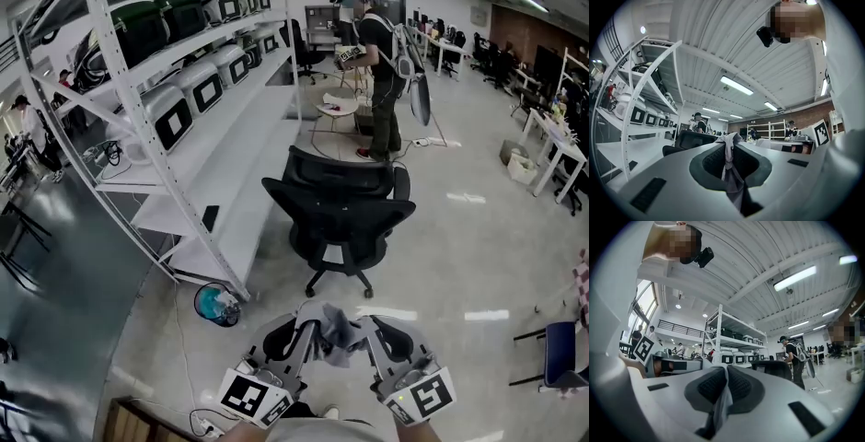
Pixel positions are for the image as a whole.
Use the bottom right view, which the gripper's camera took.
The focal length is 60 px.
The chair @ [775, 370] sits 0.3 metres from the camera.
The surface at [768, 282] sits 1.3 metres from the camera.
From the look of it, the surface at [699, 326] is 6.7 metres from the camera.
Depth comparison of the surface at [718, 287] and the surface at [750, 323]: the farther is the surface at [750, 323].
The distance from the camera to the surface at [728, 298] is 2.0 metres.
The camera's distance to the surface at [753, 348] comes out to 2.0 metres.
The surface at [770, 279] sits 1.2 metres from the camera.
